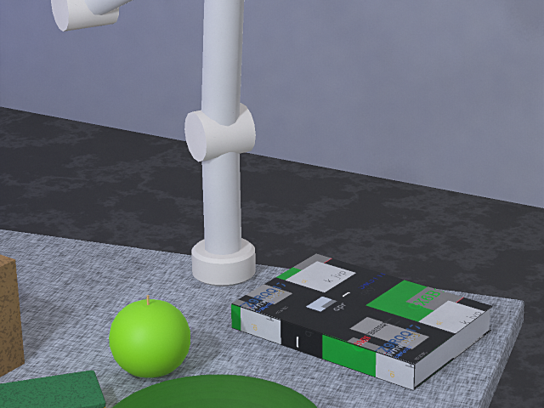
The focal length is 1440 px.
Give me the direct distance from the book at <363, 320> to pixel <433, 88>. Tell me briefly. About 2.67 meters.
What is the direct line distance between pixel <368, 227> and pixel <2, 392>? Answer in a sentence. The distance is about 2.65 meters.
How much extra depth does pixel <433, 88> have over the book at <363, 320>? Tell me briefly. 2.61 meters farther.
